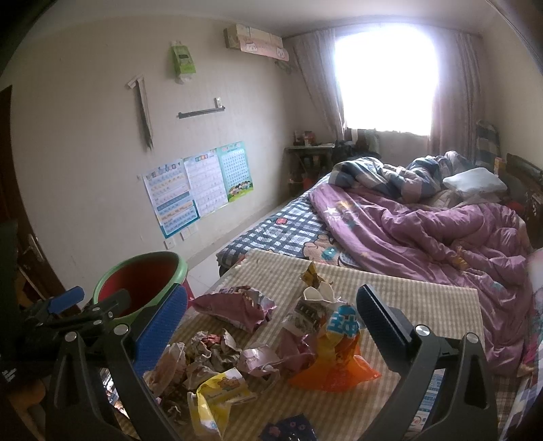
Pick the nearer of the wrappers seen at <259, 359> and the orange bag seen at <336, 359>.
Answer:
orange bag
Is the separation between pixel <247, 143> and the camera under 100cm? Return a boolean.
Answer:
False
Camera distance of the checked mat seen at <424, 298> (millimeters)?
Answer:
282
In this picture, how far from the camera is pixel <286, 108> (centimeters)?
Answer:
254.2
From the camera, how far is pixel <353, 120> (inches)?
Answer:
91.8
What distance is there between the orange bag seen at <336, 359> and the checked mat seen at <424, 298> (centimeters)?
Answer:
22.1
